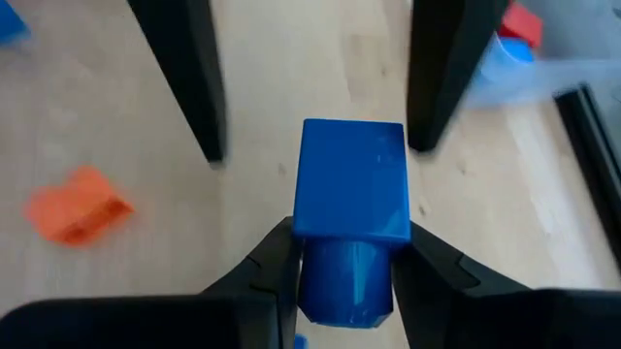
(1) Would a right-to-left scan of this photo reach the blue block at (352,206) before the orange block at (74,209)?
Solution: Yes.
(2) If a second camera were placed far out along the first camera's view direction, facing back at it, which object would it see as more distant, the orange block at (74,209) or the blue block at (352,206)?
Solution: The blue block.
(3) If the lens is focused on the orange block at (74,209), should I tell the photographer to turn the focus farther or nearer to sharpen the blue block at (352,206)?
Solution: Nearer.
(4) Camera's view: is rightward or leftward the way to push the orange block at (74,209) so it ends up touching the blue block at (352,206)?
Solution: Rightward.
